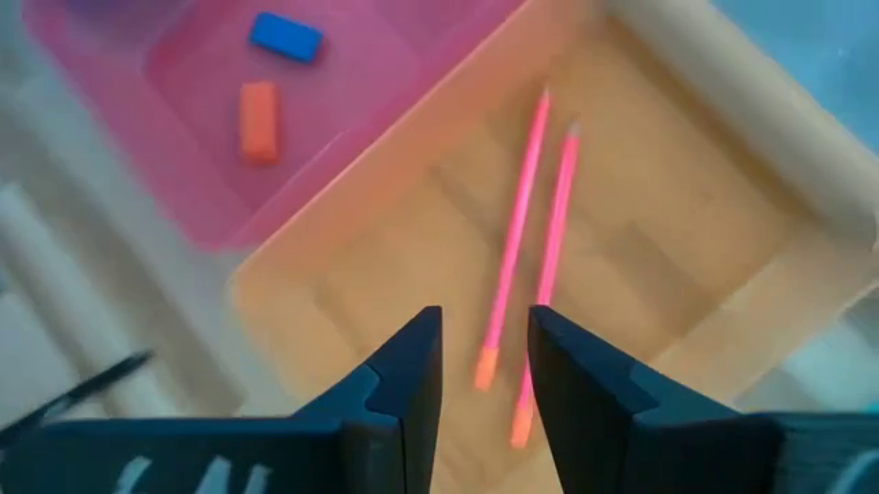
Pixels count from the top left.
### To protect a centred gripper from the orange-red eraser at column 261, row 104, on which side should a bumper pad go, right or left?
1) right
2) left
2

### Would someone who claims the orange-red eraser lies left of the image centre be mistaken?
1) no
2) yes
1

